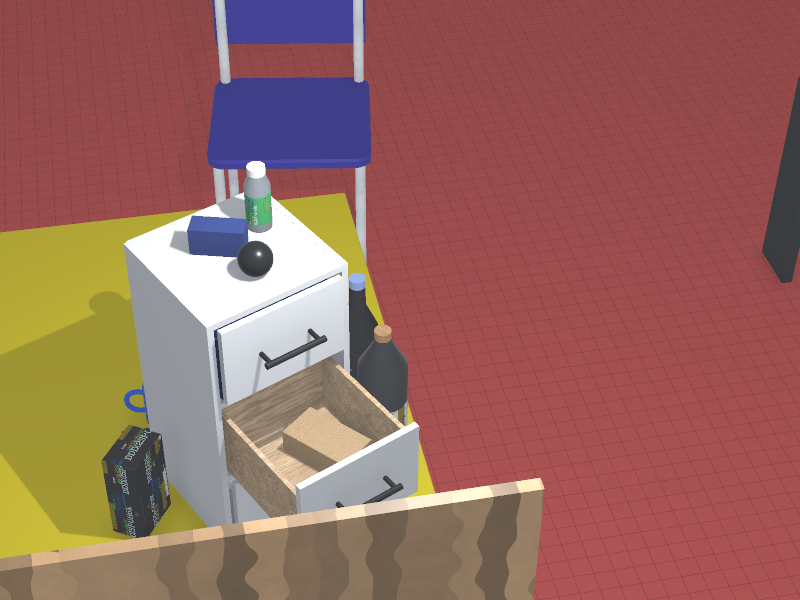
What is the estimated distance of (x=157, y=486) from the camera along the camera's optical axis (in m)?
2.579

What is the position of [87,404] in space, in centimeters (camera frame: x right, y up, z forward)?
(-59.5, -19.9, 284.6)

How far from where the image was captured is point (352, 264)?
3176 mm

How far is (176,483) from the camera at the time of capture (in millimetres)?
2666

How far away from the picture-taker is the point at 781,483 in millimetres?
3722

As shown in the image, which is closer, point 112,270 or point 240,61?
point 112,270

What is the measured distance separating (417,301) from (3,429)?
166.9 cm

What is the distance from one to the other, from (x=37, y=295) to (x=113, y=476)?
2.334 feet

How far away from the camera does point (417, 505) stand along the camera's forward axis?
189.3cm

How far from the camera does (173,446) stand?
2597 mm

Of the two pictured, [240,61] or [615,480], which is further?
[240,61]

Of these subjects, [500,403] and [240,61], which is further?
[240,61]

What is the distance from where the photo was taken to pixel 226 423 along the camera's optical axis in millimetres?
2392

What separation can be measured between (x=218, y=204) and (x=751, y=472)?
183.3cm

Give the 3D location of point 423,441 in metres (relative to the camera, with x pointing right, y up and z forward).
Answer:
(0.060, -0.362, 3.823)

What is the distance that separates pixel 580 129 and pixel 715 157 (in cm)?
44.7

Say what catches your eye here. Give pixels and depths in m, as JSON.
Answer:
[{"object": "ball", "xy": [255, 258], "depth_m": 2.297}]

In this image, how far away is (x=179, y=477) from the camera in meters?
2.638
